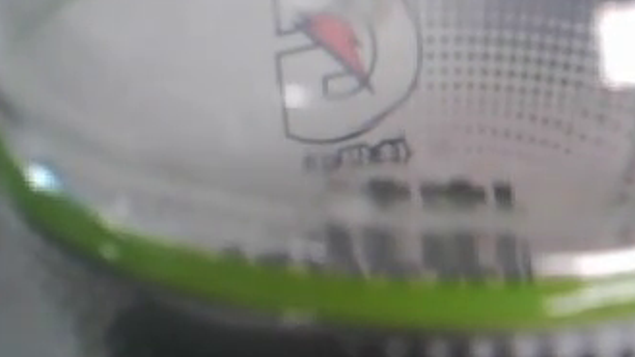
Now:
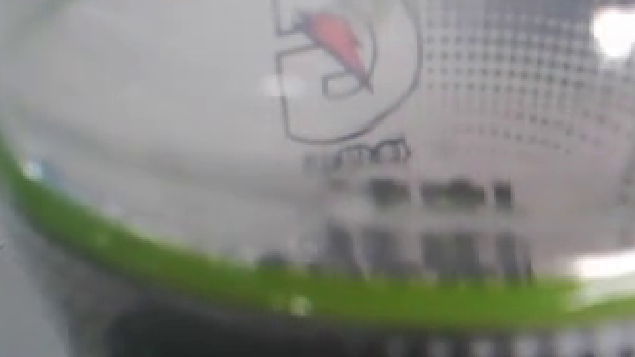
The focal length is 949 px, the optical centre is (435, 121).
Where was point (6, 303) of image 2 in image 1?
[7, 296]
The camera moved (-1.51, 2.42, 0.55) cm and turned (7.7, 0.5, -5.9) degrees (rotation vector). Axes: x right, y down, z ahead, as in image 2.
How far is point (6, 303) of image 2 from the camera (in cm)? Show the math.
Same point in image 1: (7, 296)
Lens distortion: small
Without the rotation = (7, 296) rotated by (-7.7, -0.5, 5.9) degrees = (-40, 385)
Parallax in y = 385 - 303 = 82 px
Pixels from centre = 385 - 121 = 264 px
Depth = (focal length * move down - pixels from centre * move ahead) / parallax = (949 * 2.42 - 264 * 0.55) / 82 = (2296.58 - 145.2) / 82 = 2151.38 / 82 = 26.2 cm
